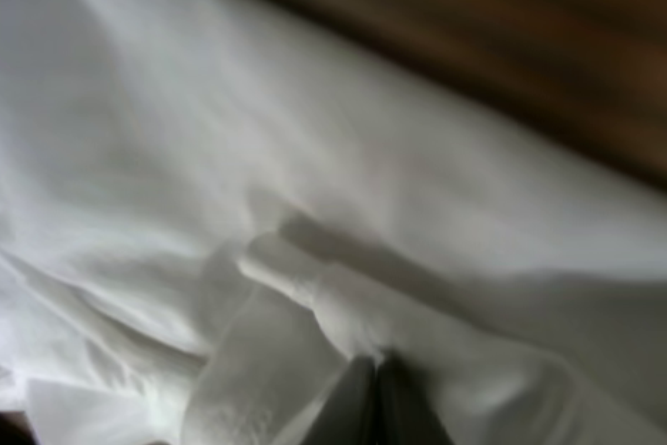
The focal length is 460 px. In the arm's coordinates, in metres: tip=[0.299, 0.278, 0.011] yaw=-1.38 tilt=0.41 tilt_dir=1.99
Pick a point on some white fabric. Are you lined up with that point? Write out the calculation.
White fabric: pixel (157, 120)
Where the gripper would land: (392, 348)
Offset right in the picture ≈ -0.066 m
Offset up in the picture ≈ 0.040 m
Picture right, in the arm's axes = (cos(yaw), sin(yaw)) = (cos(-1.38), sin(-1.38)) = (0.190, -0.982)
Picture up, in the arm's axes = (-sin(yaw), cos(yaw)) = (0.982, 0.190)
Move = offset right × picture right + offset up × picture up = -0.066 × (0.190, -0.982) + 0.040 × (0.982, 0.190) = (0.027, 0.072) m
New position = tip + move = (0.299, 0.278) + (0.027, 0.072) = (0.326, 0.350) m
Length of the move = √(0.027² + 0.072²) = 0.077 m
Lined up (within 0.02 m)? 0.077 ≥ 0.02, so no
